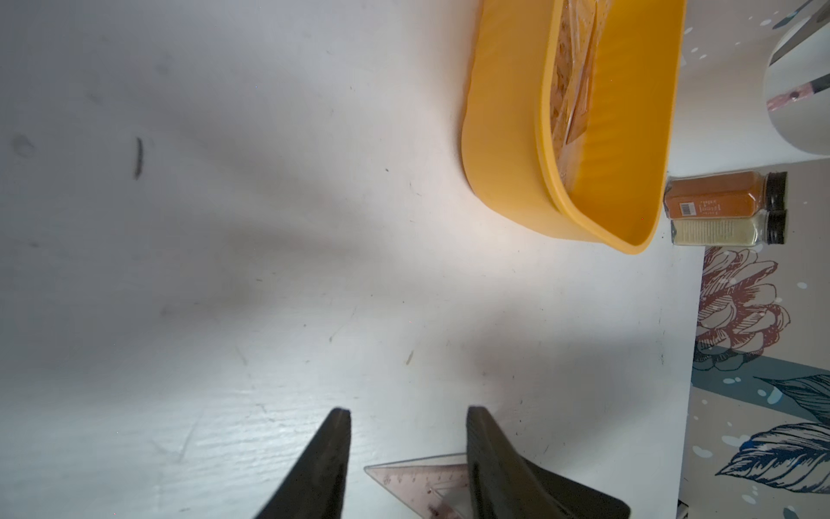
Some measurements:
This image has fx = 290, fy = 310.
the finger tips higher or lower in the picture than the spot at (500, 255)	lower
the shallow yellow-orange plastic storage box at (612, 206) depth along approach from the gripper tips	16.3 centimetres
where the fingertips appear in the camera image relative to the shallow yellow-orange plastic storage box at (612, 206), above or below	below
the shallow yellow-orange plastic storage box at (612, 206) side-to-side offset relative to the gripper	right 16.3 centimetres
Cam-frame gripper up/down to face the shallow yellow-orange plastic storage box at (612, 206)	up
